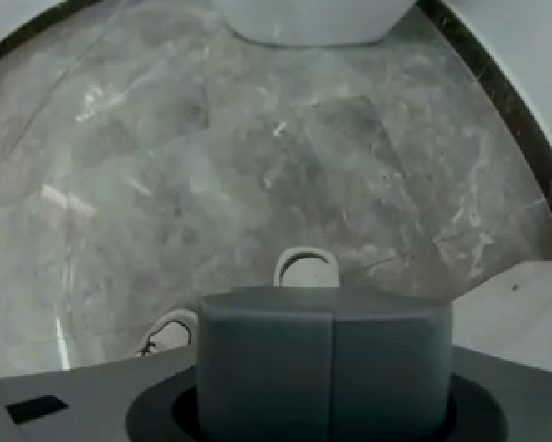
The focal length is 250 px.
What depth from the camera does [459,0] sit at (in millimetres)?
480

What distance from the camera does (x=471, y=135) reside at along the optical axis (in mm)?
506

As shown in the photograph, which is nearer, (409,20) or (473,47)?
(473,47)

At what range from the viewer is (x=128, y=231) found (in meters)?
0.518

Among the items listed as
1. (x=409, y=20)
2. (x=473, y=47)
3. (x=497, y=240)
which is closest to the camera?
(x=497, y=240)

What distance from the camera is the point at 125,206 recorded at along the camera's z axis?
21.05 inches

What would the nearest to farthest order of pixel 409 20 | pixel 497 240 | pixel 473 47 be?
pixel 497 240
pixel 473 47
pixel 409 20

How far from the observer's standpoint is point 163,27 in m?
0.705

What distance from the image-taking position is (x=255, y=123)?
1.840 ft

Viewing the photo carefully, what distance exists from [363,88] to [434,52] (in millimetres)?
330

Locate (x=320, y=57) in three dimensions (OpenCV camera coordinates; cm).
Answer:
(11.1, -45.3, 60.5)

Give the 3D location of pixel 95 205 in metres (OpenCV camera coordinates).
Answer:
(-0.427, -0.032, 0.543)

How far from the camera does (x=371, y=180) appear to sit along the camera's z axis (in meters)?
0.501

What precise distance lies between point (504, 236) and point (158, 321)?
0.756 metres

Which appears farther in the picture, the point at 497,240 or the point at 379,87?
the point at 379,87

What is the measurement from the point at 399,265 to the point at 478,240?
7.89 inches

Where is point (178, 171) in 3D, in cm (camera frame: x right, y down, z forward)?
(-21.7, -10.6, 54.4)

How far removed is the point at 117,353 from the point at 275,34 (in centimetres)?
84.2

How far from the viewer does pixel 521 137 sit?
46.1 centimetres

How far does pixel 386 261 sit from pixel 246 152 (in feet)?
1.225

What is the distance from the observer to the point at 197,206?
0.519m

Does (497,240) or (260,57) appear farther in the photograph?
(260,57)

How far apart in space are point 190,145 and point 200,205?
152 mm
